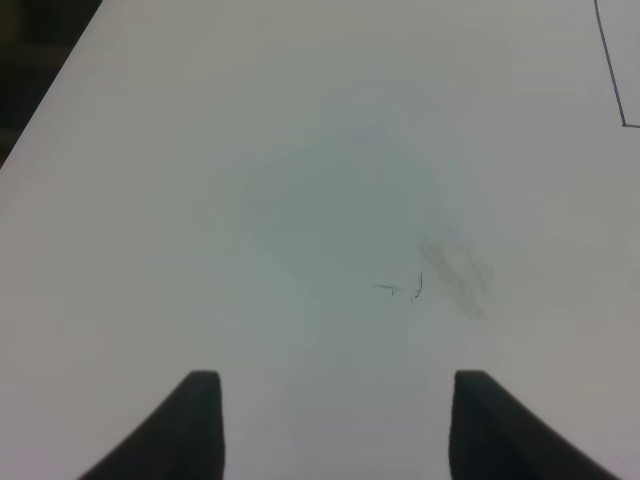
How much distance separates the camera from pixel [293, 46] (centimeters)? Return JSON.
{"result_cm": 51.3}
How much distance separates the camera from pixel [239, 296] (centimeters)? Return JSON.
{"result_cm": 38.5}
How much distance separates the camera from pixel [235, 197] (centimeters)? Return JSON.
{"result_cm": 42.6}
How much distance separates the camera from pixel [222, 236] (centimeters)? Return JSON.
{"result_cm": 40.9}
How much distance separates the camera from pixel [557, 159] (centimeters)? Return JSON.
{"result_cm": 45.7}
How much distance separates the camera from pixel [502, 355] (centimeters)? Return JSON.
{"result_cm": 37.1}
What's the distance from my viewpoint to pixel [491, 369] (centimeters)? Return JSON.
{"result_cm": 36.6}
